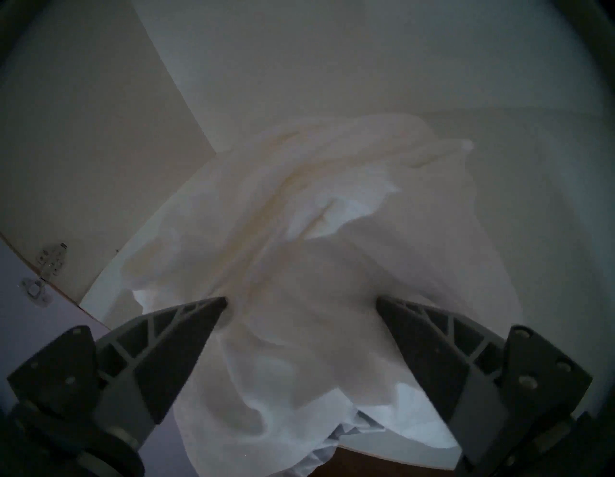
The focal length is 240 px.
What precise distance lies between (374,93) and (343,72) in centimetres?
7.2

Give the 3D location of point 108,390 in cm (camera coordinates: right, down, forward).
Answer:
(-4.7, 3.7, 4.4)

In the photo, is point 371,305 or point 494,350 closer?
point 494,350

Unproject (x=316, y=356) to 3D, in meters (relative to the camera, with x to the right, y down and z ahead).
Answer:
(0.005, 0.055, 0.101)

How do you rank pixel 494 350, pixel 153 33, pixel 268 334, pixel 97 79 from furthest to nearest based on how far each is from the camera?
1. pixel 153 33
2. pixel 97 79
3. pixel 268 334
4. pixel 494 350

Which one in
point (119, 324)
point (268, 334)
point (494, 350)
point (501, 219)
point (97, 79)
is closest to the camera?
point (494, 350)

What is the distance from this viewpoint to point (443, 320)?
0.077 meters

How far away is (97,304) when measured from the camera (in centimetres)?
34.1

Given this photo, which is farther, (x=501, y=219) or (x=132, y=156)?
(x=132, y=156)

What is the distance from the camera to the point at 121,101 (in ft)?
1.393

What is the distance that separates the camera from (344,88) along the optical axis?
0.435 meters

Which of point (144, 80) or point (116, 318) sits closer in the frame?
point (116, 318)

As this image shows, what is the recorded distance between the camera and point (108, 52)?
0.371 m

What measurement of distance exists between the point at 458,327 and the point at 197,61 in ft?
2.162

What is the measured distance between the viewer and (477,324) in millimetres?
70

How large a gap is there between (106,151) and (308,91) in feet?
1.420

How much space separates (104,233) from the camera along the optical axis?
42.1cm

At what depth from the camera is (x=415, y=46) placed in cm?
33.9

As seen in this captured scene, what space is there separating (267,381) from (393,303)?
2.58 inches

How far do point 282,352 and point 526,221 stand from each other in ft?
0.784

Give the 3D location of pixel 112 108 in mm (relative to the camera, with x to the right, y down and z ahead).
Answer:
(-400, -263, 409)

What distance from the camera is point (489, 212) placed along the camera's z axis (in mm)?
206

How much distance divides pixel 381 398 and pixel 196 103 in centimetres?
69.8
